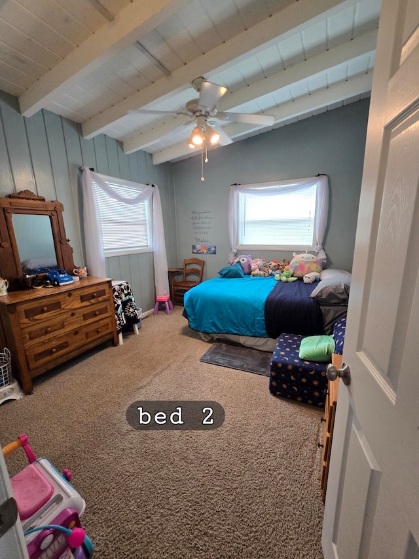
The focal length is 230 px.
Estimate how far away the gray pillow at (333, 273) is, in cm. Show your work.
Opposite edges: (320, 275), (351, 273)
Actual span ≈ 39.9 cm
Span in pixels = √((351 − 320)² + (275 − 273)²) = 31 px
Distance = focal length × actual span ÷ span in pixels = 230 × 39.9 ÷ 31 = 296.0 cm
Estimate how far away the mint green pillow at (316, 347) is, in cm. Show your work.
Opposite edges: (299, 348), (334, 348)
Actual span ≈ 27.4 cm
Span in pixels = 334 − 299 = 35 px
Distance = focal length × actual span ÷ span in pixels = 230 × 27.4 ÷ 35 = 180.1 cm
